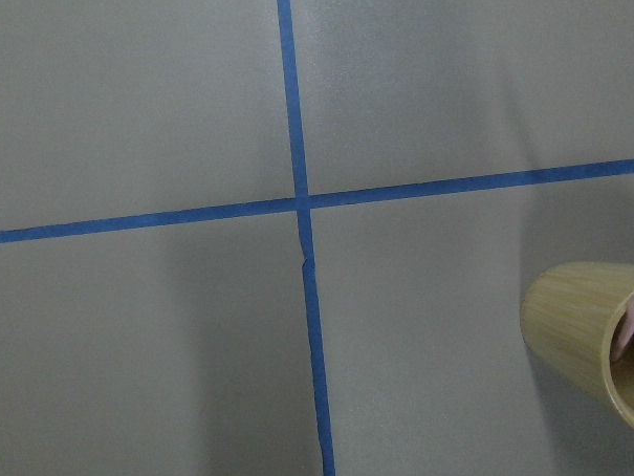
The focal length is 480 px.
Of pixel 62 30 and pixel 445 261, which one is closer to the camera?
pixel 445 261

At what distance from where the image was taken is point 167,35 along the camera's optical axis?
378mm

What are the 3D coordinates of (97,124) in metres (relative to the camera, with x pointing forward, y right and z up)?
(0.384, -0.173, 0.090)

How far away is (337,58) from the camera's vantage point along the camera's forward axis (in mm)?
362

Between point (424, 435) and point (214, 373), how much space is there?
0.16 metres

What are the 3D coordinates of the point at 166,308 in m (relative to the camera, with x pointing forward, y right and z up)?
(0.378, -0.117, -0.055)

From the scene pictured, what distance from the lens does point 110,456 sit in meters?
0.38

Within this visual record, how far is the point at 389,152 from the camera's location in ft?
1.17

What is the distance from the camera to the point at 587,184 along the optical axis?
13.41 inches

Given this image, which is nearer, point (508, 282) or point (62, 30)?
point (508, 282)

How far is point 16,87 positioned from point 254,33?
0.653 feet

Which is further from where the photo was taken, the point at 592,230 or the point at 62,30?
the point at 62,30

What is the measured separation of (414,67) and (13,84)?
0.32m

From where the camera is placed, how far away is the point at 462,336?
35.1 cm

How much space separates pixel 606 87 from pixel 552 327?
0.18 m

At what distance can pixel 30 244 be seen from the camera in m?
0.39

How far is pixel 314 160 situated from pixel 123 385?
0.23 meters

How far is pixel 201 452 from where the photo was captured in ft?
1.23

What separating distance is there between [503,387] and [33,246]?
0.38 m

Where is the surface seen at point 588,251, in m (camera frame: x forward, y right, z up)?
(0.341, 0.193, -0.009)

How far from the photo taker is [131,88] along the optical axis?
0.38 meters
